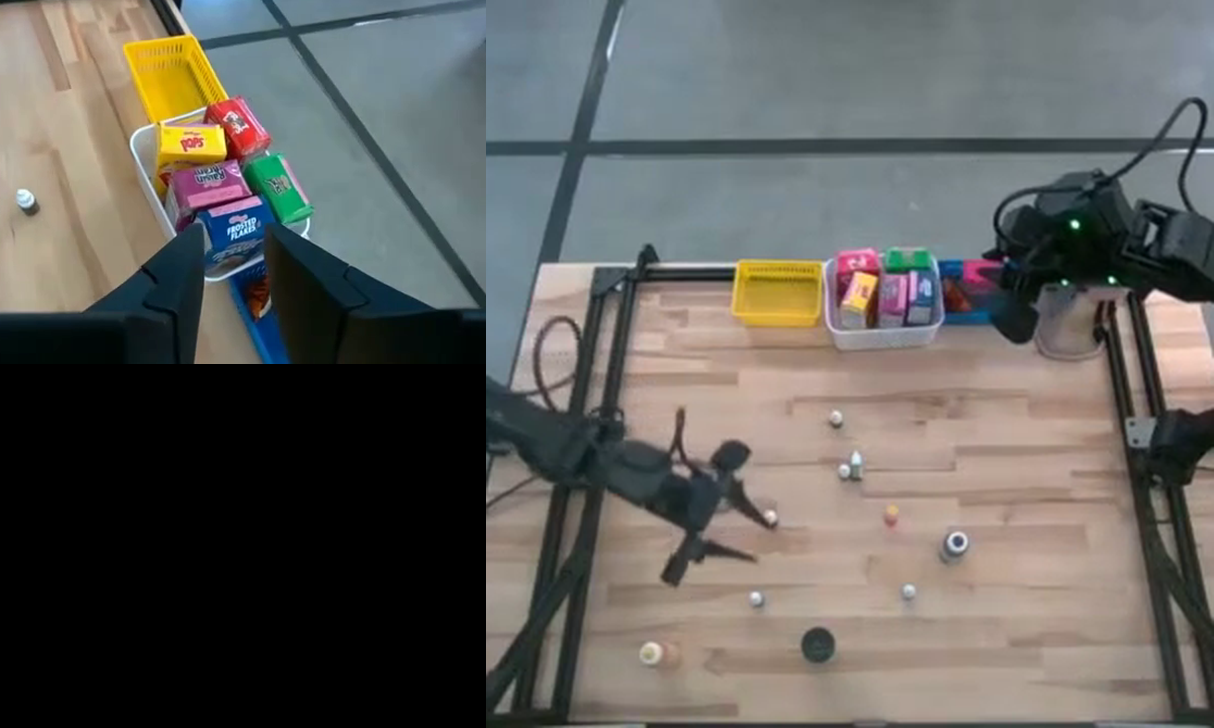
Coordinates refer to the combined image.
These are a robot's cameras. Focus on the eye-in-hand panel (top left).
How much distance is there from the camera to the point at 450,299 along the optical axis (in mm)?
1511

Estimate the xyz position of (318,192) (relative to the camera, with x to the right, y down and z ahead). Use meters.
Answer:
(0.320, 0.042, 1.574)

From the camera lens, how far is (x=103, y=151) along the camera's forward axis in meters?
0.47

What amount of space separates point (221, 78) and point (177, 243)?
1728mm

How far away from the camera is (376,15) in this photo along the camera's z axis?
234.2 cm

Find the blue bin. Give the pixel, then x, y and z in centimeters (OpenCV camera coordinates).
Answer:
[255, 335], at (1.3, 16.6, 38.6)

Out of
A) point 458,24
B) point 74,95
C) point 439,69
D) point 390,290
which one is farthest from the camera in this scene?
point 458,24

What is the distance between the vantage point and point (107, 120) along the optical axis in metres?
0.49

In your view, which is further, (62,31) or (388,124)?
(388,124)

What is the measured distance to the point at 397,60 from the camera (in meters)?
2.17

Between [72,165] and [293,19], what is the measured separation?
6.483 feet

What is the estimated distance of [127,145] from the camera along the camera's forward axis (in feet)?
1.58

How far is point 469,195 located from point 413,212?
36.3cm

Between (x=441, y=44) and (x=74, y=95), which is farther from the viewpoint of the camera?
(x=441, y=44)

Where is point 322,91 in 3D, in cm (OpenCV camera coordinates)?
(40.6, -47.4, 187.7)

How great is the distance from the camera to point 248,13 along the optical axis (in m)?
2.01

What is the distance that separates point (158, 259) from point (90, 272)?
0.36 m

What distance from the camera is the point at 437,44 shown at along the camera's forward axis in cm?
235.4
